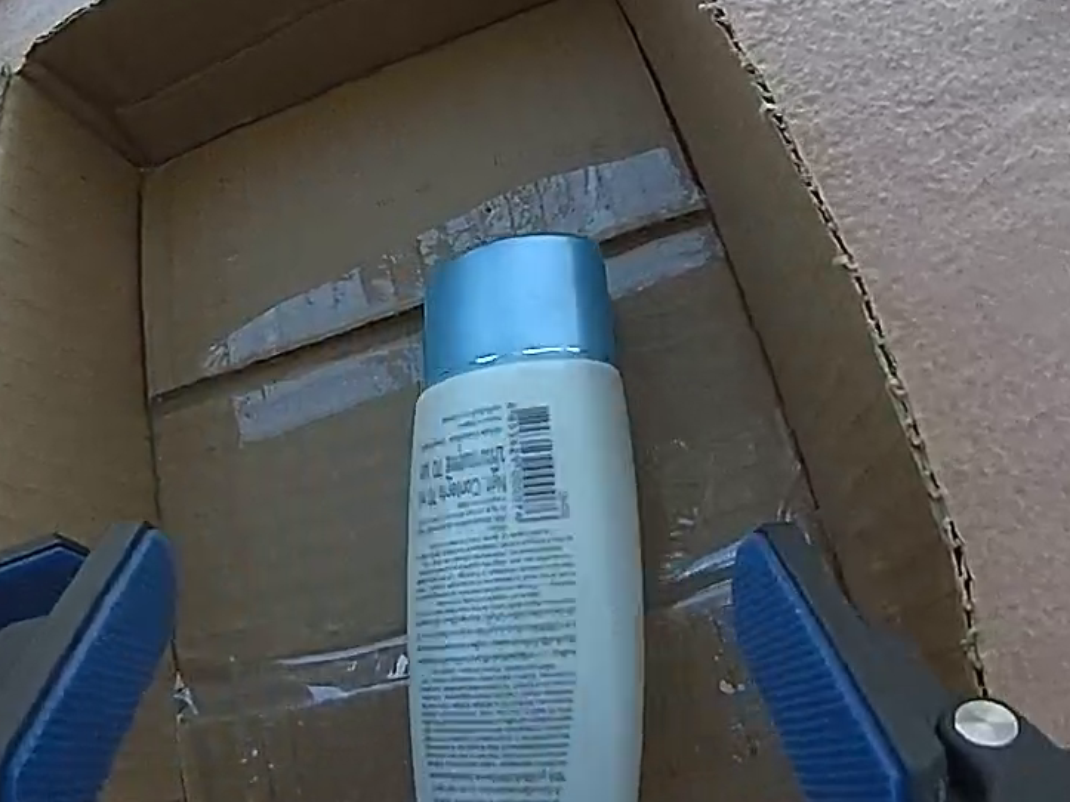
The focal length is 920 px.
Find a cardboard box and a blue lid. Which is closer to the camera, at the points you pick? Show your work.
Cardboard box: at (465, 37), depth ≈ 24.8 cm
Blue lid: at (523, 298), depth ≈ 18.1 cm
Depths: 18.1 < 24.8
Closer to the camera: blue lid
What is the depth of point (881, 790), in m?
0.066
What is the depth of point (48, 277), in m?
0.217
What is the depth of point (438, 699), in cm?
15.5
